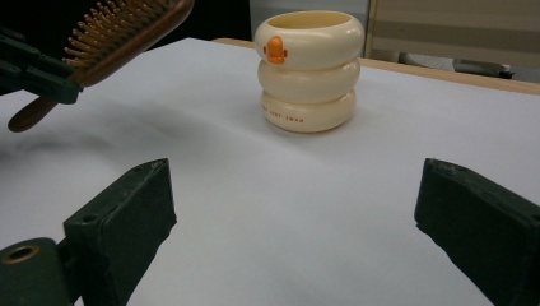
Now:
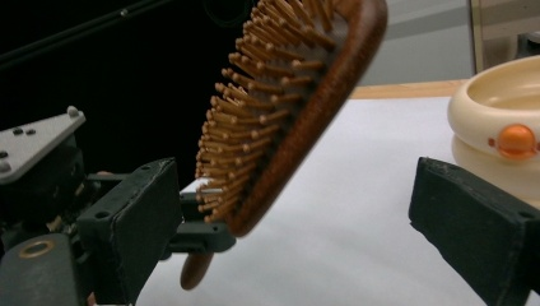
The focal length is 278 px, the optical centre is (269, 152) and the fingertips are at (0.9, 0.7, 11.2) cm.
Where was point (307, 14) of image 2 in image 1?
out of view
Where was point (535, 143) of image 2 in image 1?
[282, 51]
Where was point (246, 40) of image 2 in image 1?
out of view
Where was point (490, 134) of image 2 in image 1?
[264, 43]
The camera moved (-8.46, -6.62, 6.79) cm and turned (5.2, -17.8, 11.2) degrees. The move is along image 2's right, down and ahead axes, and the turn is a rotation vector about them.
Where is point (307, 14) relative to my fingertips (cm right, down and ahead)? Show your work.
Same point in image 1: out of view, so can't triangulate
Depth ~ 9.7 cm
Right of the camera = (x - centre x) * depth / focal length = (307 - 269) * 9.7 / 278 = 1.3 cm
Down from the camera = (y - centre y) * depth / focal length = (14 - 152) * 9.7 / 278 = -4.8 cm
From the fingertips = (right, down, depth) - fingertips = (1.3, -4.8, 9.7) - (0.9, 0.7, 11.2) = (0.4, -5.5, -1.5) cm
Is that point where the fingertips would close? no
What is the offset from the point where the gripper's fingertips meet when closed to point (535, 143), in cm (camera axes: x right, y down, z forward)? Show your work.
Same point in image 1: (282, 51)
Lens distortion: small
With the camera's turn undone = (282, 51) rotated by (-5.2, 17.8, -11.2) degrees = (352, 65)
Disparity in x = 352 - 535 = -183 px
Pixels from centre = 352 - 269 = 83 px
Depth = (focal length * move right - pixels from centre * move ahead) / disparity = (278 * (-8.46) - 83 * 6.79) / (-183) = (-2351.88 - 563.57) / (-183) = -2915.45 / (-183) = 15.9 cm
Right of the camera ~ 15.4 cm
Down from the camera ~ -0.5 cm
From the fingertips = (right, down, depth) - fingertips = (15.4, -0.5, 15.9) - (0.9, 0.7, 11.2) = (14.5, -1.2, 4.7) cm
Is that point where the fingertips would close? no
